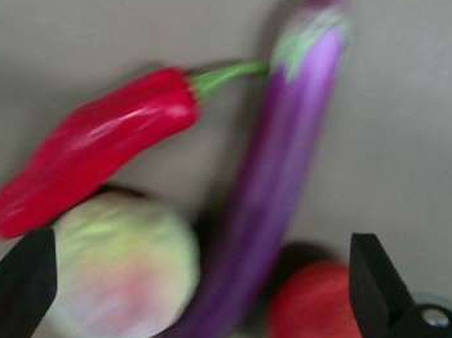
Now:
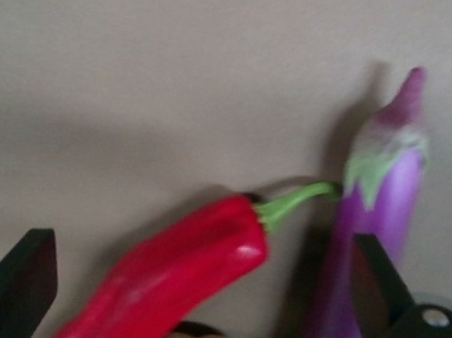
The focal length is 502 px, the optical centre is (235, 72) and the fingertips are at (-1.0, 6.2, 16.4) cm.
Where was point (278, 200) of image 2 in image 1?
[209, 73]
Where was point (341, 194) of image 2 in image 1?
[268, 71]
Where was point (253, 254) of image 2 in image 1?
[185, 115]
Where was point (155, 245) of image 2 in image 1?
[95, 106]
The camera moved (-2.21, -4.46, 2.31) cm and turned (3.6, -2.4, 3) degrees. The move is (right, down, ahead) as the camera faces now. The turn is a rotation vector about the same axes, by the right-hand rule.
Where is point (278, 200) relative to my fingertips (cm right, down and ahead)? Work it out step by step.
Same point in image 1: (209, 73)
Lens distortion: small
Without the rotation = (209, 73) rotated by (-3.6, 2.4, -3) degrees = (231, 105)
Parallax in y = 105 - 200 = -95 px
Pixels from centre = 105 - 72 = 33 px
Depth = (focal length × move down - pixels from centre × move ahead) / parallax = (502 × (-4.46) - 33 × 2.31) / (-95) = (-2238.92 - 76.23) / (-95) = -2315.15 / (-95) = 24.4 cm
Right of the camera = (x - centre x) × depth / focal length = (278 - 235) × 24.4 / 502 = 2.1 cm
Down from the camera = (y - centre y) × depth / focal length = (200 - 72) × 24.4 / 502 = 6.2 cm
From the fingertips = (right, down, depth) - fingertips = (2.1, 6.2, 24.4) - (-1.0, 6.2, 16.4) = (3.1, 0.0, 8.0) cm
Between the fingers? no
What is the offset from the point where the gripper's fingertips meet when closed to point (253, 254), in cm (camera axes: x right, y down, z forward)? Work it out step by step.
Same point in image 1: (185, 115)
Lens distortion: small
Without the rotation = (185, 115) rotated by (-3.6, 2.4, -3) degrees = (209, 149)
Parallax in y = 149 - 254 = -105 px
Pixels from centre = 149 - 72 = 77 px
Depth = (focal length × move down - pixels from centre × move ahead) / parallax = (502 × (-4.46) - 77 × 2.31) / (-105) = (-2238.92 - 177.87) / (-105) = -2416.79 / (-105) = 23.0 cm
Right of the camera = (x - centre x) × depth / focal length = (253 - 235) × 23.0 / 502 = 0.8 cm
Down from the camera = (y - centre y) × depth / focal length = (254 - 72) × 23.0 / 502 = 8.3 cm
From the fingertips = (right, down, depth) - fingertips = (0.8, 8.3, 23.0) - (-1.0, 6.2, 16.4) = (1.8, 2.1, 6.6) cm
Between the fingers? no
